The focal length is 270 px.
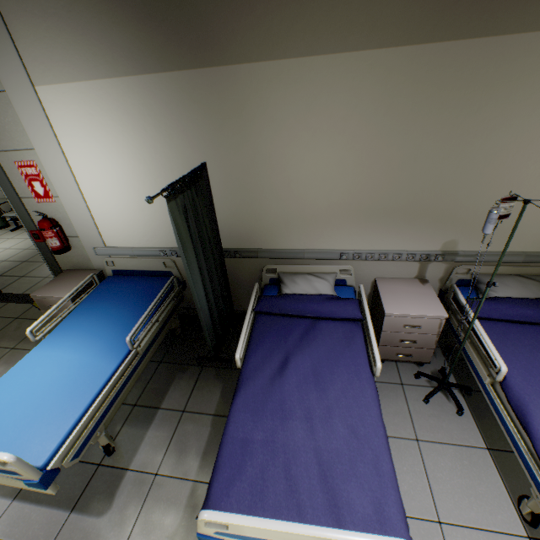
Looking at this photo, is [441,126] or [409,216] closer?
[441,126]

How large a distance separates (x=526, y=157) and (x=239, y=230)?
8.16 ft

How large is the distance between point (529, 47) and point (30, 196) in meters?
4.61

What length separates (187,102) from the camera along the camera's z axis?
7.45 ft

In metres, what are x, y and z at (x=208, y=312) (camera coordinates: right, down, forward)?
(-0.59, 0.41, 2.60)

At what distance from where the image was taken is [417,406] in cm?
238

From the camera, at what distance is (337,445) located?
1.60 metres

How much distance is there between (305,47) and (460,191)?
1699 millimetres

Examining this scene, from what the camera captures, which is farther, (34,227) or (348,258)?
(34,227)

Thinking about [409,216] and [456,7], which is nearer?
[456,7]

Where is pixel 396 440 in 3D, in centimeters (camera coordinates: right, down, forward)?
(101, 136, 216)

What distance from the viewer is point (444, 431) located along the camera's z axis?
219cm

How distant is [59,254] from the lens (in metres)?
3.18

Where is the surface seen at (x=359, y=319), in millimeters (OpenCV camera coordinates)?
(793, 440, 2404)

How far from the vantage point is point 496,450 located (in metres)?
2.05

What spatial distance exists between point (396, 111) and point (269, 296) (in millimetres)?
1868

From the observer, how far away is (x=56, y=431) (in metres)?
1.84

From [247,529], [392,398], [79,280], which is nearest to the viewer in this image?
[247,529]

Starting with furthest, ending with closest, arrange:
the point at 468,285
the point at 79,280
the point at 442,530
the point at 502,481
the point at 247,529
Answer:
the point at 79,280, the point at 468,285, the point at 502,481, the point at 442,530, the point at 247,529

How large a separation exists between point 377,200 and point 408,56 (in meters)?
1.03

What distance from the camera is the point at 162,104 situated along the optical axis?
7.57 ft

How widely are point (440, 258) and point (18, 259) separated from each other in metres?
7.29

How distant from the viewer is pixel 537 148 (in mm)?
2061
